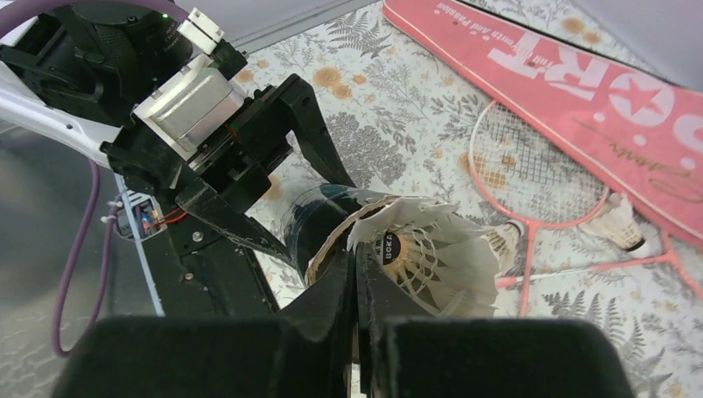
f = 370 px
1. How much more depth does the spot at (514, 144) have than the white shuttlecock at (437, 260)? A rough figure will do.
roughly 38 cm
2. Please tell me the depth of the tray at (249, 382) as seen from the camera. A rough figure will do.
tray not found
